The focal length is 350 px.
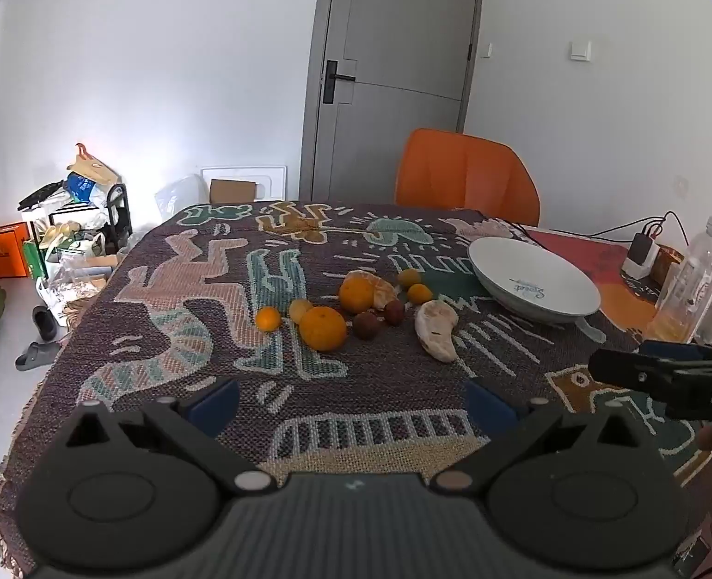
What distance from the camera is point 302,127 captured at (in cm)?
163.9

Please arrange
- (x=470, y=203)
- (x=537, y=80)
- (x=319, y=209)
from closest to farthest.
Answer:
(x=319, y=209)
(x=470, y=203)
(x=537, y=80)

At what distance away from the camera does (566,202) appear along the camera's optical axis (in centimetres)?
109.2

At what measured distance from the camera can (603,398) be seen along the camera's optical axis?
0.905 ft

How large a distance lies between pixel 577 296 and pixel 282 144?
1624mm

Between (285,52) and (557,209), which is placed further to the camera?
(285,52)

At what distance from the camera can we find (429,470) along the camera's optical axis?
8.42 inches

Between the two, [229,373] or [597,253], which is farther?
[597,253]

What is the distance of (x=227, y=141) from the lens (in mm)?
1597

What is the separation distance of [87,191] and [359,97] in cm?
150.6

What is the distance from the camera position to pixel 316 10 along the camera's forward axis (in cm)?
129.5

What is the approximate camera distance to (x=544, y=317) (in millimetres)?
365

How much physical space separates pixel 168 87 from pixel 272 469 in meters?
1.872

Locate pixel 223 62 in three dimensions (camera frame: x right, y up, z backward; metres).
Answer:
(-0.664, 1.146, -1.361)

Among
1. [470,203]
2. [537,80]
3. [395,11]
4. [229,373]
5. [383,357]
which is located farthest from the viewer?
[395,11]

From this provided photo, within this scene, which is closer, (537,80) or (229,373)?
(229,373)

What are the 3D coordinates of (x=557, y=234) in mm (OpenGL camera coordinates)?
(499, 138, -740)

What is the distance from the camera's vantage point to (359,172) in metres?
1.829

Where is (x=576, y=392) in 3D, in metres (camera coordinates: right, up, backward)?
(0.224, -0.103, -0.286)

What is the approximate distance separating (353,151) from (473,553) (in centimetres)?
189.1

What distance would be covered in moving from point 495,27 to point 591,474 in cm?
199.6

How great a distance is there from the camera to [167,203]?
1.529m

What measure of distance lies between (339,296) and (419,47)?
5.782ft
